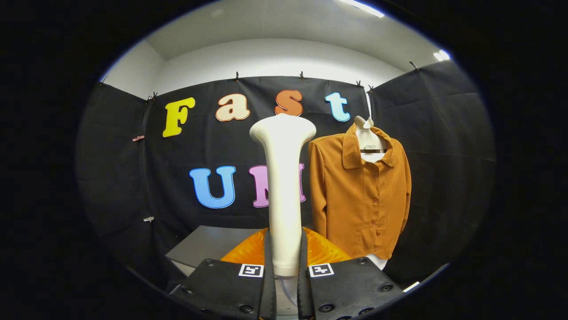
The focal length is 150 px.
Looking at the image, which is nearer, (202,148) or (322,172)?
(322,172)

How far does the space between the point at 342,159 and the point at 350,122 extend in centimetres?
82.0

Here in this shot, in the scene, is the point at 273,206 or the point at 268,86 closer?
the point at 273,206

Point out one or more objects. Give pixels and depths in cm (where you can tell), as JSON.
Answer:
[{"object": "orange-brown buttoned shirt", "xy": [362, 196], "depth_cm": 42.0}, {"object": "white hanger", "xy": [367, 135]}, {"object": "white garment steamer", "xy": [283, 186], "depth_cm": 12.8}]

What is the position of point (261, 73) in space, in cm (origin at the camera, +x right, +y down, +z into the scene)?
(-20.2, -84.0, 91.5)

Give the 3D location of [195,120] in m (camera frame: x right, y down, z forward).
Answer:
(-0.620, -0.351, 0.803)

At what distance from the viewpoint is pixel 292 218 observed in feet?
0.387

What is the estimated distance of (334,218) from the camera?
0.407 metres

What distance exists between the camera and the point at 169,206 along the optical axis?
2.482 feet

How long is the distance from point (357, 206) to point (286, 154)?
0.396 metres

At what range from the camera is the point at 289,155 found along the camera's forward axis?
139 millimetres

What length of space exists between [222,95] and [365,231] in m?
1.197

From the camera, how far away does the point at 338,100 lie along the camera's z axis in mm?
1033

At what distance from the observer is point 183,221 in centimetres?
78.3

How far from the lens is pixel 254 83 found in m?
0.899

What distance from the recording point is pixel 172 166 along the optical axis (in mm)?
769

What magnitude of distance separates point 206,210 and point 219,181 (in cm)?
26.0
